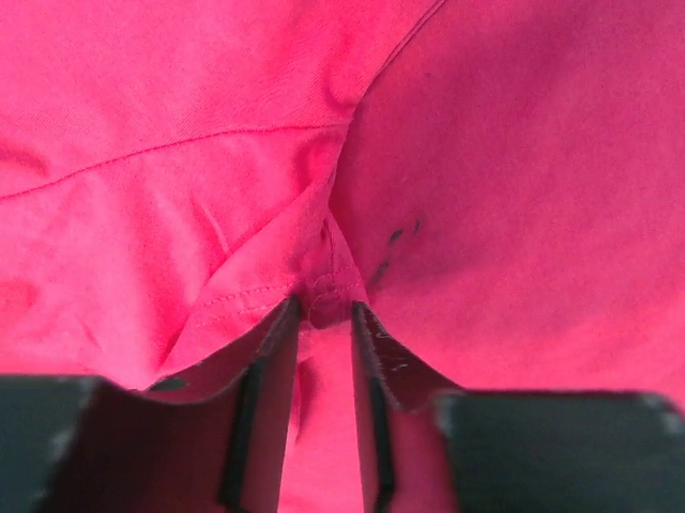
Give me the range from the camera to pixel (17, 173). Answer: About 135 millimeters.
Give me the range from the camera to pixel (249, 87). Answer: About 120 millimeters.
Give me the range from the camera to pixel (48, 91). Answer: About 122 millimeters.
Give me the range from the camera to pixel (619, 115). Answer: About 121 millimeters.
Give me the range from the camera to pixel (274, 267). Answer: About 146 millimeters.
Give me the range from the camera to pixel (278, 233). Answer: About 140 millimeters.
